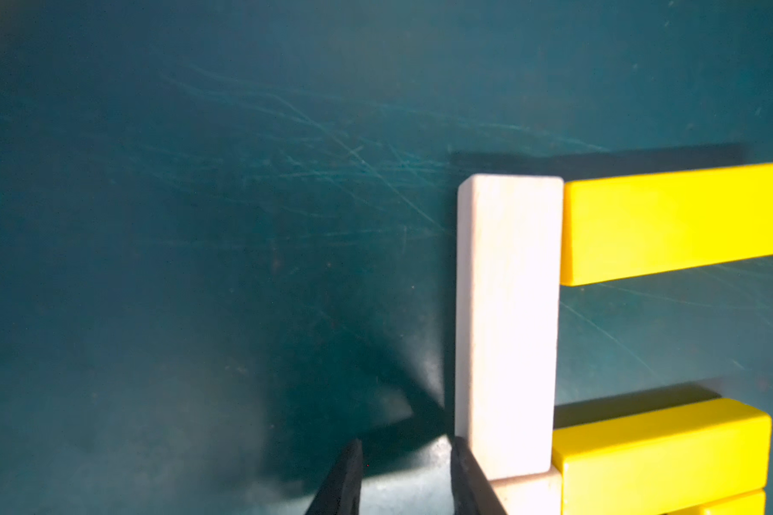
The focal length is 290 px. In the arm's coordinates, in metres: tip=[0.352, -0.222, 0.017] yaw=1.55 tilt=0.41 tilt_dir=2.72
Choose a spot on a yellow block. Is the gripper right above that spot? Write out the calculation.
Yellow block: pixel (664, 222)
Spot straight below the gripper: (407, 429)
Offset right in the image ≈ 0.078 m
Offset up in the image ≈ 0.064 m
Image right, in the arm's axes = (cos(yaw), sin(yaw)) = (cos(1.55), sin(1.55)) = (0.021, 1.000)
Image up, in the arm's axes = (-sin(yaw), cos(yaw)) = (-1.000, 0.021)
Move = offset right × image right + offset up × image up = 0.078 × (0.021, 1.000) + 0.064 × (-1.000, 0.021) = (-0.062, 0.079) m
Goal = tip + move = (0.352, -0.222) + (-0.062, 0.079) = (0.290, -0.143) m
Length of the move = √((-0.062)² + 0.079²) = 0.100 m
Lined up (within 0.02 m)? 0.100 ≥ 0.02, so no
